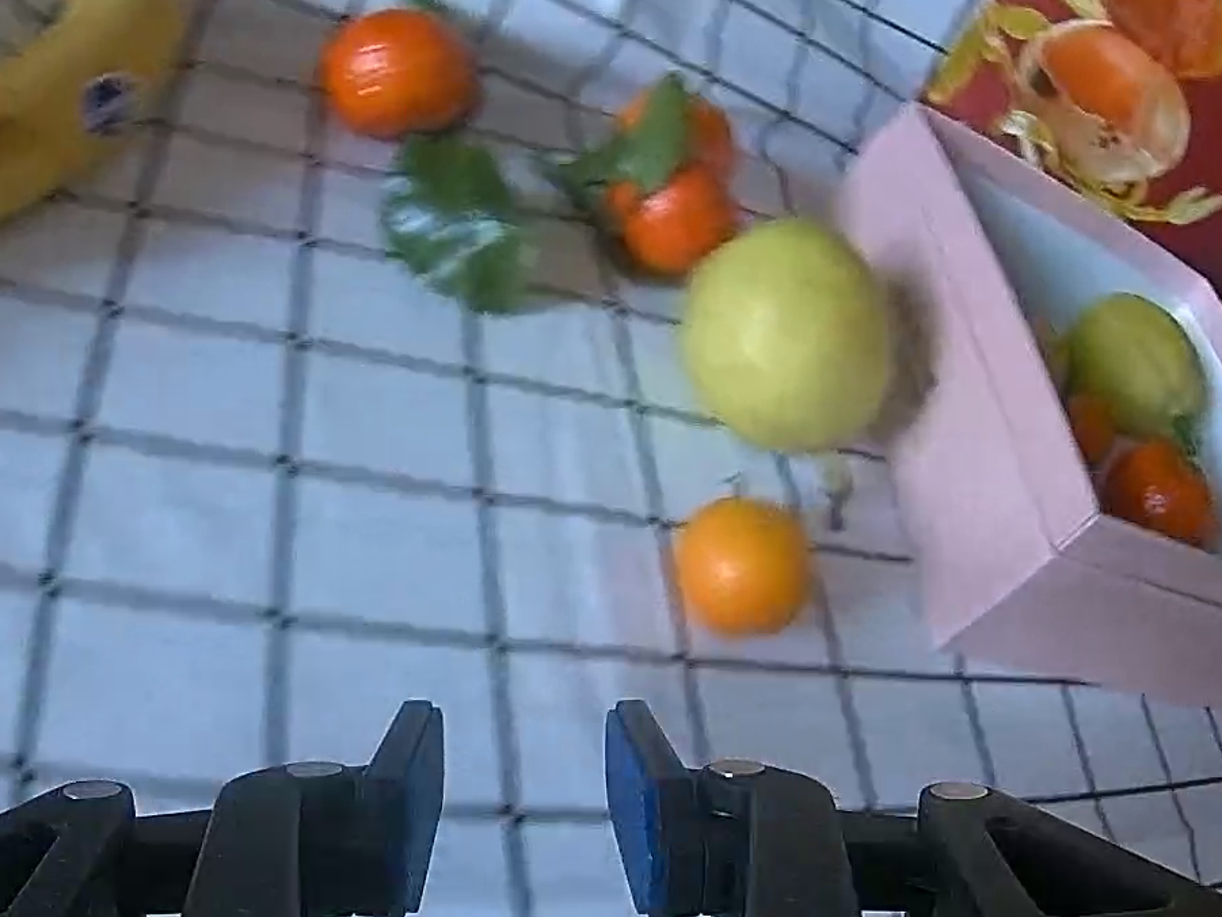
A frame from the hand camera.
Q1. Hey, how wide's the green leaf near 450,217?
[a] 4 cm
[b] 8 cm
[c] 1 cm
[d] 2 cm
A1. a

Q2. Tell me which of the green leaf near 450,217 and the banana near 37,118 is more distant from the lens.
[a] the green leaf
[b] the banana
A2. a

